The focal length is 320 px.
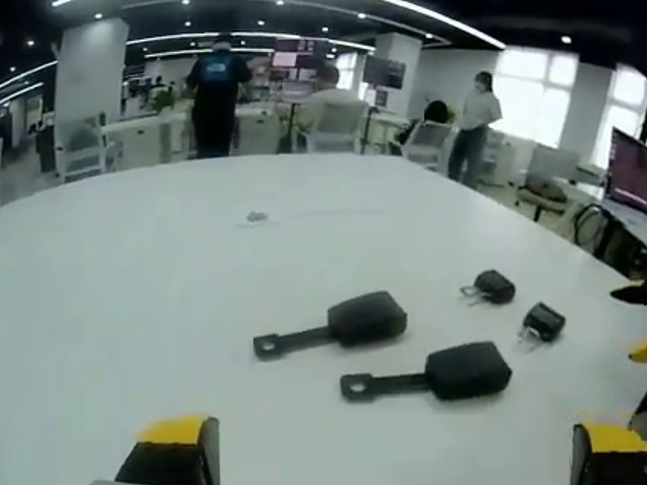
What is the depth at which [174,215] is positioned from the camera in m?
0.590

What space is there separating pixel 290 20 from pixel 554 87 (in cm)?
497.4

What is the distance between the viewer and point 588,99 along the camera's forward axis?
11.028 ft

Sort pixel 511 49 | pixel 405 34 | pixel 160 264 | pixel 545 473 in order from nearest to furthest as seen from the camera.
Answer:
pixel 545 473
pixel 160 264
pixel 511 49
pixel 405 34

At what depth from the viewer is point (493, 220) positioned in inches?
30.74

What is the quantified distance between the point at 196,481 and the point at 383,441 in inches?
7.72

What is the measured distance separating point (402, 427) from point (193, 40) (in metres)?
6.966

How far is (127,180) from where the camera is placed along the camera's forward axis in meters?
0.808

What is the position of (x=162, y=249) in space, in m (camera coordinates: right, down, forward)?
(-0.255, 0.005, 0.464)

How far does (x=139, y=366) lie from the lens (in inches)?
10.23

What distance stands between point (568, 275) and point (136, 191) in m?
1.020

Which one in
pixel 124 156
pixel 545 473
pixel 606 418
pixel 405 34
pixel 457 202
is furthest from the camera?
pixel 405 34

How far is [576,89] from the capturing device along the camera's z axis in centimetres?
351.8

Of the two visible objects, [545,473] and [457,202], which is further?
[457,202]

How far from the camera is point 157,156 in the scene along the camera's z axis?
2.558 metres

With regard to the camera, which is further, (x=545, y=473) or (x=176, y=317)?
(x=176, y=317)

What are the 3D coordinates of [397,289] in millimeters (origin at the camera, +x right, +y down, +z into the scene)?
(100, 63, 428)

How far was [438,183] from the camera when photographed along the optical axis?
1.108 metres

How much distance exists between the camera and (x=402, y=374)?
0.285m

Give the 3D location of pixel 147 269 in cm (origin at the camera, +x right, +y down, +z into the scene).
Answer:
(-25.3, 3.1, 41.1)

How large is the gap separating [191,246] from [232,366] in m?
0.263

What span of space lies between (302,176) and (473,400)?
0.799 m
